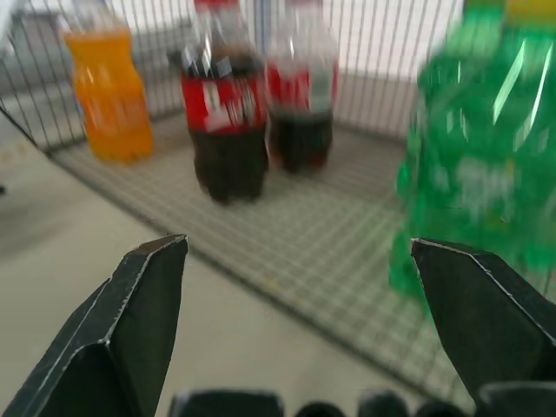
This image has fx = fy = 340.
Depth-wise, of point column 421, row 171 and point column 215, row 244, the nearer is point column 421, row 171.
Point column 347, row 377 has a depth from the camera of 6.8 inches.
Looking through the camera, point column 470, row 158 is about 5.4 inches away.
